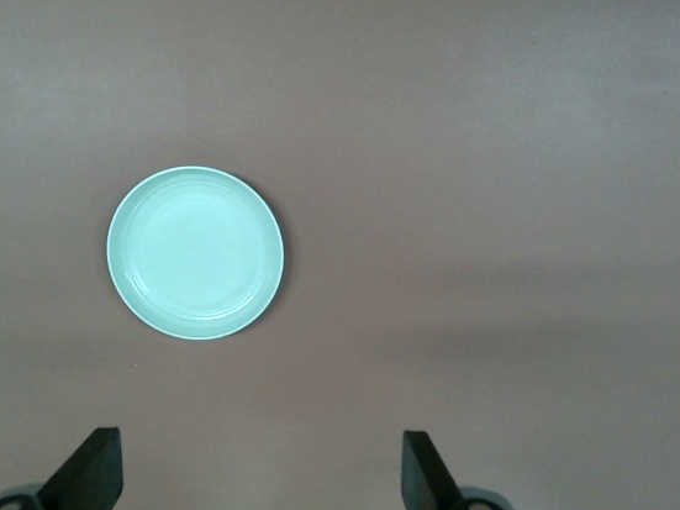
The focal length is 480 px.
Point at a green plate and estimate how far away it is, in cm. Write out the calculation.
Pixel: (194, 251)
Edges: (106, 253), (284, 253)
Apparent size = 284 − 106 = 178 px
Actual size ≈ 20.1 cm
Distance from the camera = focal length × actual size ÷ apparent size = 480 × 20.1 ÷ 178 = 54.2 cm
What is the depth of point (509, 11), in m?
0.501
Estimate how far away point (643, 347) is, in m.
0.580
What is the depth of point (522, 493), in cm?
62.5
